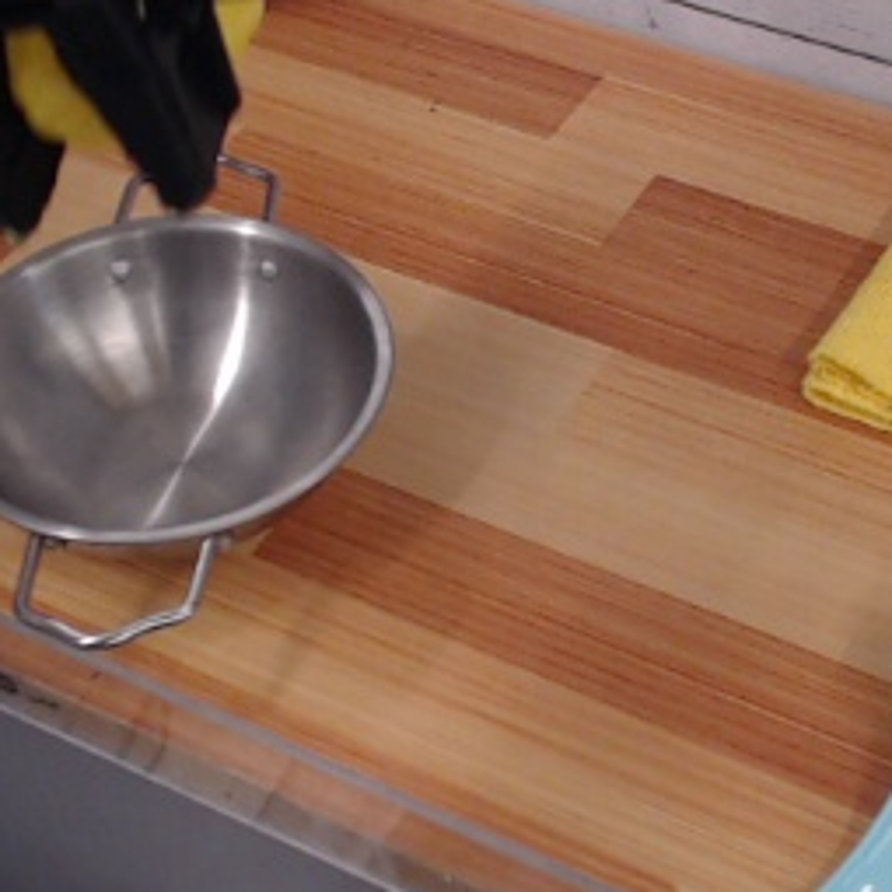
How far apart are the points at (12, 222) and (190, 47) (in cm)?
4.4
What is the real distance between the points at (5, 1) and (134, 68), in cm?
2.4
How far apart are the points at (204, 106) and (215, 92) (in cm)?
0.4
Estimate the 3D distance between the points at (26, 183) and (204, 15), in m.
0.047
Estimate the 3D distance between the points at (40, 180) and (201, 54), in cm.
4.1
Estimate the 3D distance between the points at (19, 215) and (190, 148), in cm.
4.2
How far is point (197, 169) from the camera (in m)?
0.349
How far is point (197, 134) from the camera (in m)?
0.344
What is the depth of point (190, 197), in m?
0.354
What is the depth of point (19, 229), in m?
0.366
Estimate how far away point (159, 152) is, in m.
0.344
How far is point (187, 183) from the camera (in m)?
0.351
